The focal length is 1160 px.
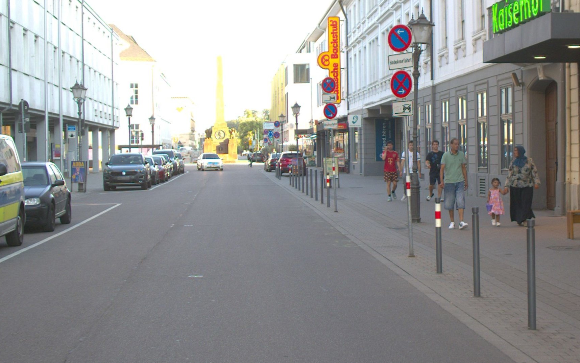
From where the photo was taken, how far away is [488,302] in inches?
473

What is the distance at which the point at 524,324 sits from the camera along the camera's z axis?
34.5 feet

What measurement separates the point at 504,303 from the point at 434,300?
0.72 metres

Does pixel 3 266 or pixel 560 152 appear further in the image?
pixel 560 152

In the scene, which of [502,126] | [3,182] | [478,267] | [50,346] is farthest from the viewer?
[502,126]

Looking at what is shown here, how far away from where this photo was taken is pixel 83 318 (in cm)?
1077

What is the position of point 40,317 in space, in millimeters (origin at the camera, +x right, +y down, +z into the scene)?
(-2391, 1291, 11097)

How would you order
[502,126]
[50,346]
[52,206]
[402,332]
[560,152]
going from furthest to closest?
[502,126] → [560,152] → [52,206] → [402,332] → [50,346]

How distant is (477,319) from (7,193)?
9.41 metres

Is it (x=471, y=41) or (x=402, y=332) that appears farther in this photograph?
(x=471, y=41)

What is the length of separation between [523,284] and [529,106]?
55.8ft

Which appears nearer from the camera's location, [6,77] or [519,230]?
[519,230]

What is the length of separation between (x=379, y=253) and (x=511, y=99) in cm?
1579

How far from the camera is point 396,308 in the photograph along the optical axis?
453 inches

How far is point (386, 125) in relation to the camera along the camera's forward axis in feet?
216

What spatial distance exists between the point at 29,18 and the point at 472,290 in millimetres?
43452

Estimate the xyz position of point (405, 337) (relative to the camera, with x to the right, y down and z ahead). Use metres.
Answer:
(0.97, 1.30, 9.75)

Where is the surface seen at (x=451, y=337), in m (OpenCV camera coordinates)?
(1.36, 1.30, 9.74)

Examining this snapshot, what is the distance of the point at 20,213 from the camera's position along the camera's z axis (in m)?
18.8

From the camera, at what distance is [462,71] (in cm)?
3894

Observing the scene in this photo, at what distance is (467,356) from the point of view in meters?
8.80

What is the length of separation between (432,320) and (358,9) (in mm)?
63967

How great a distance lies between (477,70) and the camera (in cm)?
3639
